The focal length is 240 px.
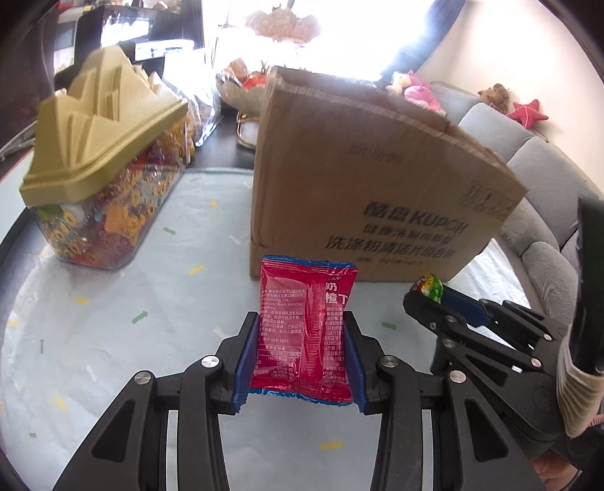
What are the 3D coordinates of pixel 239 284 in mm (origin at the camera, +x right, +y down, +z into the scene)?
(-51, 32, 186)

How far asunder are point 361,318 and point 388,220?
87 mm

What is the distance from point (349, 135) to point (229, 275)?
144 millimetres

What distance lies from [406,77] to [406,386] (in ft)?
8.954

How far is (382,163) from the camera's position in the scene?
0.118m

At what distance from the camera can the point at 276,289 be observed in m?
0.121

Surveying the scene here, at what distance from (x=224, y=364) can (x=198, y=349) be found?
90mm

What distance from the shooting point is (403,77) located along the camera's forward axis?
5.910 ft

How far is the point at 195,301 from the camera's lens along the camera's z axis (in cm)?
16.7

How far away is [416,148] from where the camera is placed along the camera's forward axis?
0.362 ft

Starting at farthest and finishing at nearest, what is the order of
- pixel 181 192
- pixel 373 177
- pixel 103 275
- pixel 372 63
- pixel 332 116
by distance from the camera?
1. pixel 372 63
2. pixel 181 192
3. pixel 103 275
4. pixel 373 177
5. pixel 332 116

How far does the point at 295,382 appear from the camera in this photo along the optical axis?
0.306ft

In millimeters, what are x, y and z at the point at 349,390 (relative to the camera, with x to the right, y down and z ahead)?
(22, 67, 93)

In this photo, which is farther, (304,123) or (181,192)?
(181,192)

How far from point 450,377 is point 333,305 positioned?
6.6 centimetres

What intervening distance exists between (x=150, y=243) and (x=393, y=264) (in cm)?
22.8

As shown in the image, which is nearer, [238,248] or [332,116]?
[332,116]

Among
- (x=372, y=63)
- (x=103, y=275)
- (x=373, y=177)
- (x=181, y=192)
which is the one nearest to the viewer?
(x=373, y=177)

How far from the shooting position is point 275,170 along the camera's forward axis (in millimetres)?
117

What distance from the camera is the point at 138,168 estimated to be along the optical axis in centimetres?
16.8

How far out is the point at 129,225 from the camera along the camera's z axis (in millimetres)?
167

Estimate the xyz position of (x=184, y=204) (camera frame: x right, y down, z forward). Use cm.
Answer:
(-13.3, -4.8, 24.0)

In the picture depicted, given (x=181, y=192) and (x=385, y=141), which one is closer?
(x=385, y=141)
